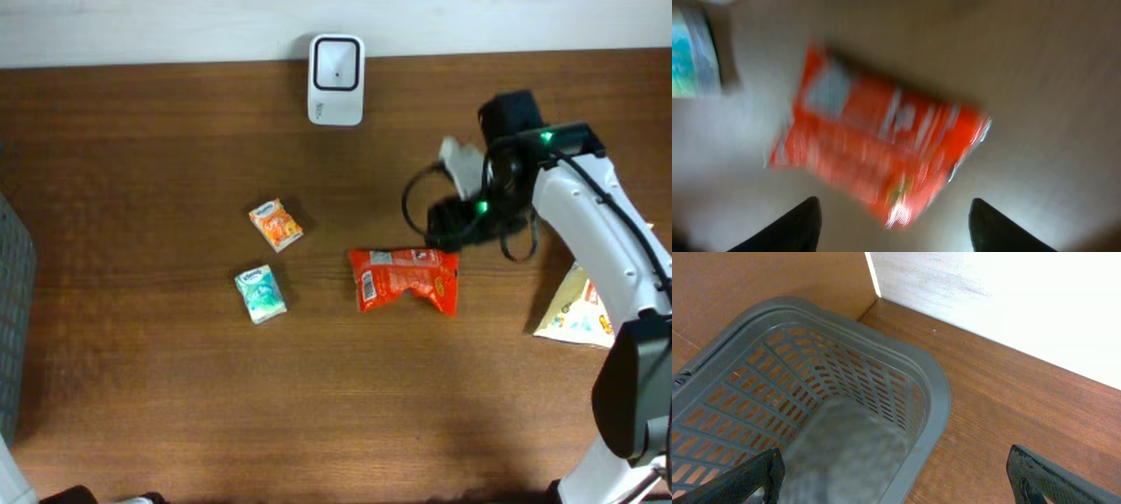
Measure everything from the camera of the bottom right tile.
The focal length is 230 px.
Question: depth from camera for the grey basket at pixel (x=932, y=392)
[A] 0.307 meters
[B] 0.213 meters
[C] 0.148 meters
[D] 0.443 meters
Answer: B

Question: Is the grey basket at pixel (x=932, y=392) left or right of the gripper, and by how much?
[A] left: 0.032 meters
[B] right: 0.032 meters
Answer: B

